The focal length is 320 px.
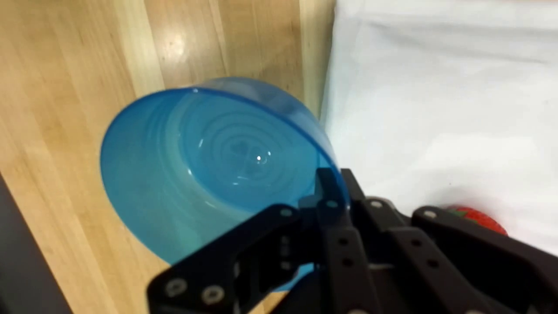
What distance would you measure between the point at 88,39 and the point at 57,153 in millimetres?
120

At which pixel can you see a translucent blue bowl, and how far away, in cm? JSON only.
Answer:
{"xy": [244, 162], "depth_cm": 20.8}

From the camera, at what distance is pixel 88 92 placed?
0.857 ft

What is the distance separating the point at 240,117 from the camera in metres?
0.196

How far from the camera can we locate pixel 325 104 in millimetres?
225

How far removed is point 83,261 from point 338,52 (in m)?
0.352

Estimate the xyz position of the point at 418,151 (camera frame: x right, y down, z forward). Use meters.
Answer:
(0.099, -0.003, 0.227)

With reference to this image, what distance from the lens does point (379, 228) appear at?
0.361 feet

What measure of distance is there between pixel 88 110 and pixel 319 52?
19.8 centimetres

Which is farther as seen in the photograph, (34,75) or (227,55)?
(34,75)

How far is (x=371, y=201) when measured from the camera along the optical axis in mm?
129

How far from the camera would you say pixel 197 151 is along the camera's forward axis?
20.6 centimetres

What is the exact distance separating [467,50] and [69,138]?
12.56 inches

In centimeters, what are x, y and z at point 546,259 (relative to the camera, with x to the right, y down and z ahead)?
(8.0, 3.1, 9.7)

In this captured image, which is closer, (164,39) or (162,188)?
(162,188)

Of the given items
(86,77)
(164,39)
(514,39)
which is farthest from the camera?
(86,77)

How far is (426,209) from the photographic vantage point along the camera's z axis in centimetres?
12.3

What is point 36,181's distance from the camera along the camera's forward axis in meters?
0.317
